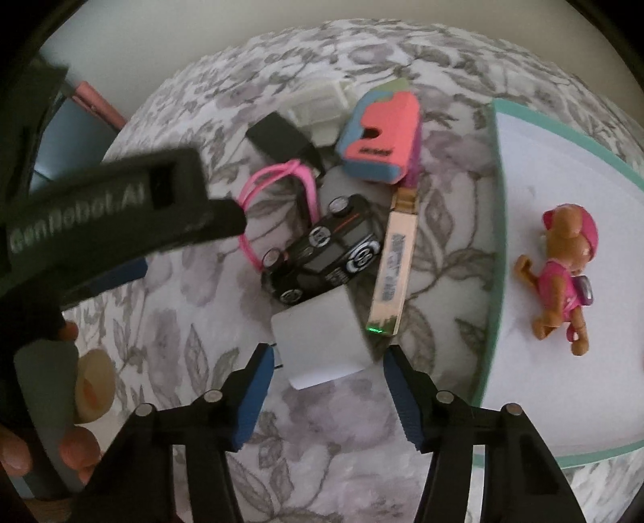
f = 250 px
which nearer the black toy car @ column 322, row 254 or the surface at column 209, row 289 = the black toy car @ column 322, row 254
which nearer the blue-and-coral puzzle block @ column 378, row 137 or the black box @ column 282, row 137 = the blue-and-coral puzzle block
which nearer the white charger block @ column 322, row 342 or the surface at column 379, row 199 = the white charger block @ column 322, row 342
which nearer the surface at column 221, row 131 or the green light @ column 393, row 278 = the green light @ column 393, row 278
which nearer the surface at column 327, row 100 or the surface at column 228, row 278 = the surface at column 327, row 100
the surface at column 246, row 198 camera range = 0.118 metres
camera depth of the surface at column 404, row 469 = 0.105 metres
est. distance the black box @ column 282, row 137 to the green light @ column 393, row 278 = 0.110 metres
